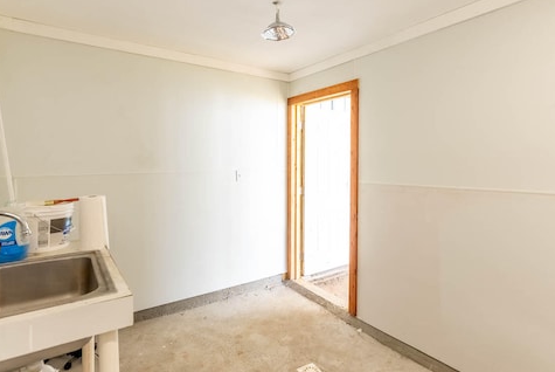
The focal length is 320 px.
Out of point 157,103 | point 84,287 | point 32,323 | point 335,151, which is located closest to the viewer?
point 32,323

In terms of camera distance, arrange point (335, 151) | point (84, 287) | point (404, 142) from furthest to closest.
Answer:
point (335, 151), point (404, 142), point (84, 287)

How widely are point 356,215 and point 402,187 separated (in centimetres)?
51

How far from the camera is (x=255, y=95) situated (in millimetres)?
3228

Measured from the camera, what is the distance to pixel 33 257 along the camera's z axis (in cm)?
152

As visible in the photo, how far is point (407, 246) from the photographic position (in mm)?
2296

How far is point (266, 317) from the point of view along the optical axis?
9.40 ft

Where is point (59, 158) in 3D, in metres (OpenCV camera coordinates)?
(-1.60, -0.21, 2.37)

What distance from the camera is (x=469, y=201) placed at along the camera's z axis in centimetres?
192

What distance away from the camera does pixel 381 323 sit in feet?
8.28

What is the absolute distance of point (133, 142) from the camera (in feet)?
8.63

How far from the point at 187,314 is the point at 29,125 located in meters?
1.94

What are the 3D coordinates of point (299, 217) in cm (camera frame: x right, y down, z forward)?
(26, 34, 356)

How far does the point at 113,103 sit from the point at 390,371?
9.21ft

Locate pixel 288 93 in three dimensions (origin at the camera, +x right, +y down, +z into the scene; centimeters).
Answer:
(12, -104, 345)

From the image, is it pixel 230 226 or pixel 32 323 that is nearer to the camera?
pixel 32 323

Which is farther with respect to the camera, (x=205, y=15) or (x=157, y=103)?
(x=157, y=103)

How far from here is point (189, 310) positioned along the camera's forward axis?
2.99m

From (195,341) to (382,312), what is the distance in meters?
1.45

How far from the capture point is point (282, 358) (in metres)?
2.30

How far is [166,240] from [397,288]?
1.94 meters

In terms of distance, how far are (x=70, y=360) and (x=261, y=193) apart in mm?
1973

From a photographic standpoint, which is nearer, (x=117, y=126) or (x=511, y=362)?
(x=511, y=362)
